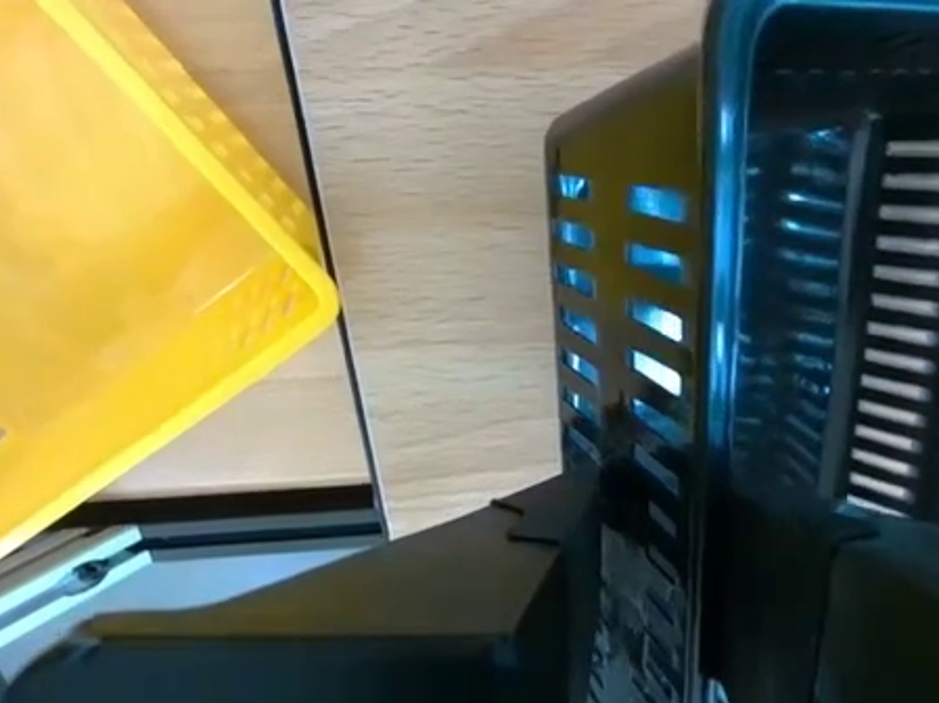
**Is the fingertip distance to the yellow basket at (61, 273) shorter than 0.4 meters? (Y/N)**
Y

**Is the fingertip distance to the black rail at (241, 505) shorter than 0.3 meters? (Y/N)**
Y

